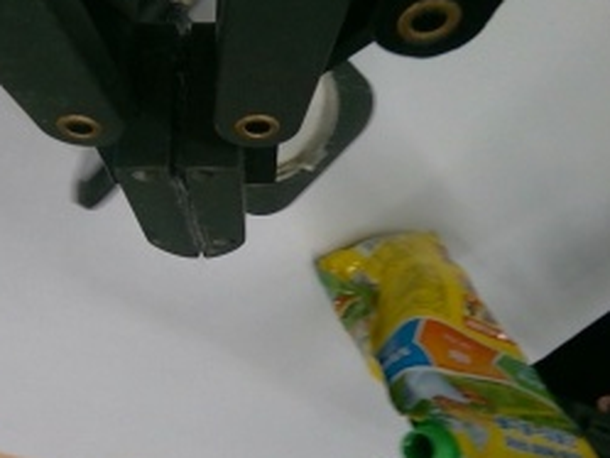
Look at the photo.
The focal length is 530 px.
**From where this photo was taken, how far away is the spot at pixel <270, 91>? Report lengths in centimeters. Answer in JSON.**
{"value_cm": 6.6}

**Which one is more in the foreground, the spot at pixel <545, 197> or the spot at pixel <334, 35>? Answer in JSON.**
{"value": "spot at pixel <334, 35>"}

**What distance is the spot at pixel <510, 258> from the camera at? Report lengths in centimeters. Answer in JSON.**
{"value_cm": 44.7}

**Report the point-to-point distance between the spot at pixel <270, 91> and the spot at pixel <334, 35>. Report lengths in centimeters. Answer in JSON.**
{"value_cm": 1.2}

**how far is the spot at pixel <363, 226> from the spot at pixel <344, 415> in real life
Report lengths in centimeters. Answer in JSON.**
{"value_cm": 22.2}

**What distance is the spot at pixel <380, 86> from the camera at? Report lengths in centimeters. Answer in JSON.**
{"value_cm": 31.2}

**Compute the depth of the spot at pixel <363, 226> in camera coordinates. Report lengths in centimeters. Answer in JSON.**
{"value_cm": 37.0}

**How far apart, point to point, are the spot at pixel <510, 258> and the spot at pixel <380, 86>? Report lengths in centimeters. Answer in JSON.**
{"value_cm": 20.9}

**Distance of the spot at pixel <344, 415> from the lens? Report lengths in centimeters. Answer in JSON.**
{"value_cm": 50.5}

